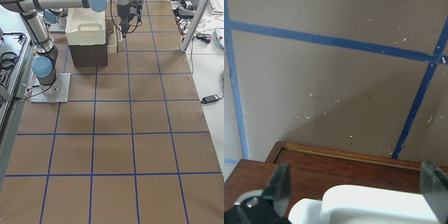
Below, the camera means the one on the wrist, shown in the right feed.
### Which sits closer to the camera, the handle @ x=305, y=212 or pixel x=431, y=157, in this frame?
the handle @ x=305, y=212

### Is the distance from the camera to pixel x=345, y=24 smaller than the distance from the camera to pixel x=302, y=211? True or false?
false

### nearer the camera? pixel x=383, y=182 or pixel x=442, y=53
pixel x=442, y=53

### What is the depth value of pixel x=258, y=11, in centimeters?
around 23.7cm

### Is the gap between the camera and pixel x=322, y=104 smaller than 20cm? True or false?
false

### How far is the handle @ x=305, y=212 away from pixel x=442, y=53, in centimeters?
around 21.3cm

